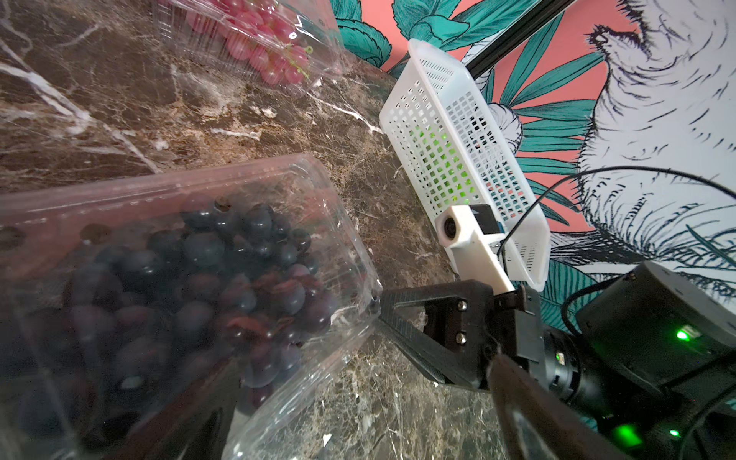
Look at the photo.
Prompt: What move in the plane perpendicular to the gripper's axis makes the tool tip face the white basket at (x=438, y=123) head-on? Round it.
Response: Right: 10 cm, up: 5 cm

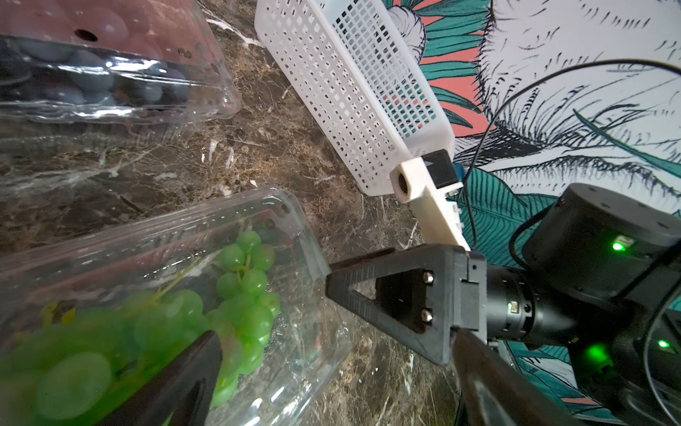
Prompt: What move in the plane perpendicular to the gripper's axis makes the tool tip face the white basket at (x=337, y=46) head-on? Round it.
Response: Right: 0 cm, up: 11 cm

